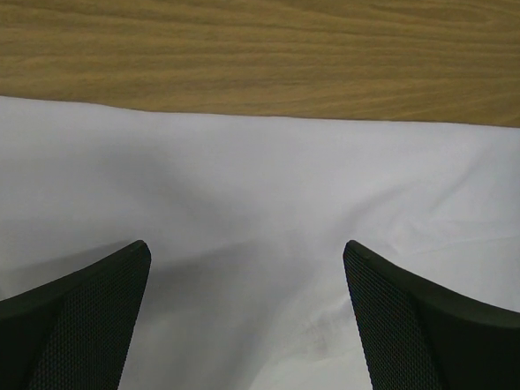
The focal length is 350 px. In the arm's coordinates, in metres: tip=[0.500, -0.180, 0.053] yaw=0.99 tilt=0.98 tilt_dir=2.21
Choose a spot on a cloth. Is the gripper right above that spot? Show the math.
Cloth: pixel (245, 206)
Spot straight below the gripper: (217, 242)
Offset right in the picture ~ 0.016 m
Offset up in the picture ~ 0.019 m
Picture right, in the arm's axes = (cos(yaw), sin(yaw)) = (cos(0.99), sin(0.99)) = (0.549, 0.836)
Picture up, in the arm's axes = (-sin(yaw), cos(yaw)) = (-0.836, 0.549)
Move = offset right * picture right + offset up * picture up = 0.016 * (0.549, 0.836) + 0.019 * (-0.836, 0.549) = (-0.007, 0.024) m
New position = tip + move = (0.500, -0.180) + (-0.007, 0.024) = (0.493, -0.156) m
Distance to move = sqrt((-0.007)**2 + 0.024**2) = 0.025 m
Lined up (within 0.02 m)? 0.025 >= 0.02, so no
